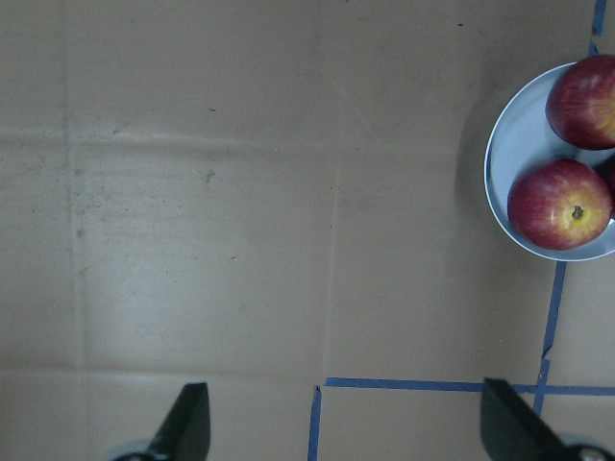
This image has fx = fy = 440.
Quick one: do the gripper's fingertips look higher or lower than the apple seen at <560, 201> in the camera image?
lower
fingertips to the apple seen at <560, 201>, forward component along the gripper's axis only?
8 inches
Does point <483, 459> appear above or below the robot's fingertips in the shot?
below
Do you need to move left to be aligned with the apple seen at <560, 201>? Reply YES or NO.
NO
